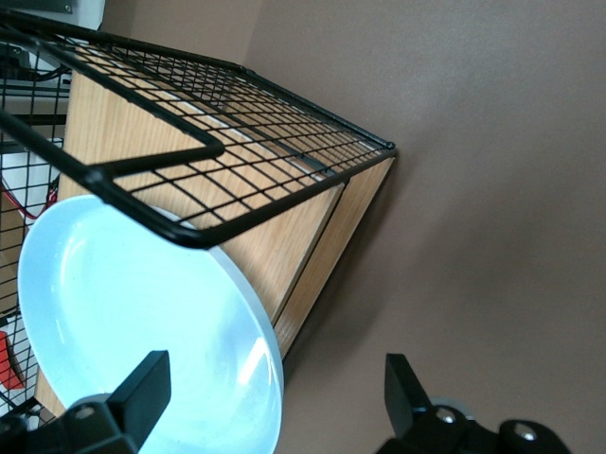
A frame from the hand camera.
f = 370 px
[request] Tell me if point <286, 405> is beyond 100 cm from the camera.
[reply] Nope
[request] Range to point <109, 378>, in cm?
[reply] Approx. 24.6 cm
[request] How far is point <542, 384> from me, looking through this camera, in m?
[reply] Approx. 0.302 m
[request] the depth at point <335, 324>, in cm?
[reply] Approx. 36.3 cm
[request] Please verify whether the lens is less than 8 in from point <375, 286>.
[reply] Nope
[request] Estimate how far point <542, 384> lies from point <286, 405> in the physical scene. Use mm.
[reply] Approx. 259 mm
